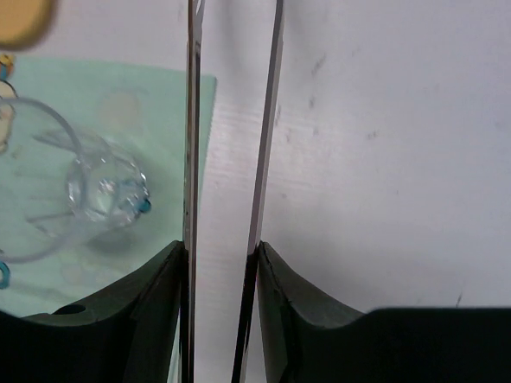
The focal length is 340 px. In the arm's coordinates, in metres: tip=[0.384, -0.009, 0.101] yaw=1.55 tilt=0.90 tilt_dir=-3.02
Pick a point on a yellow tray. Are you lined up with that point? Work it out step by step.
Yellow tray: at (12, 23)
Where the gripper would land if lowered straight down: (247, 237)
Gap right in the picture ≈ -0.184 m
Gap up in the picture ≈ 0.163 m
Picture right, in the arm's axes = (cos(yaw), sin(yaw)) = (cos(1.55), sin(1.55)) = (0.021, 1.000)
Picture up, in the arm's axes = (-sin(yaw), cos(yaw)) = (-1.000, 0.021)
Move = gap right · picture right + gap up · picture up = -0.184 · (0.021, 1.000) + 0.163 · (-1.000, 0.021) = (-0.167, -0.181) m
New position = tip + move = (0.384, -0.009) + (-0.167, -0.181) = (0.217, -0.190) m
Length of the move = √((-0.167)² + (-0.181)²) = 0.246 m
Lined up (within 0.02 m)? 0.246 ≥ 0.02, so no
